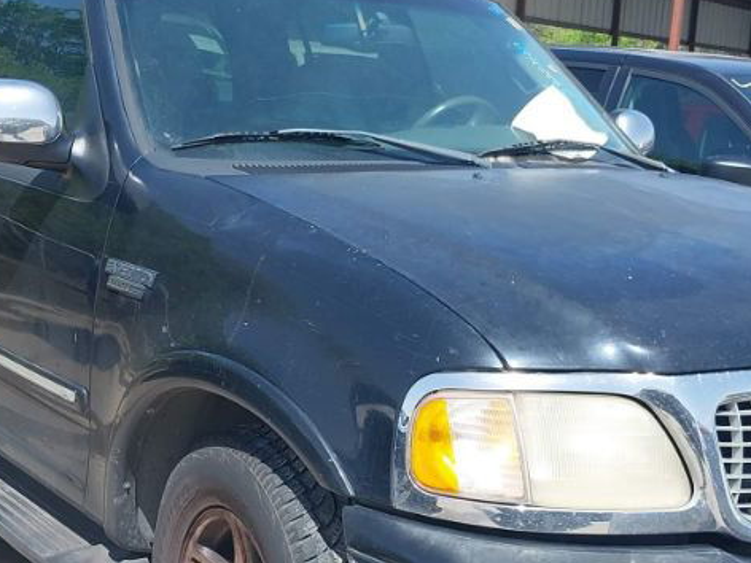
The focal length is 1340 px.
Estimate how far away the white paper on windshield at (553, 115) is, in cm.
403.1
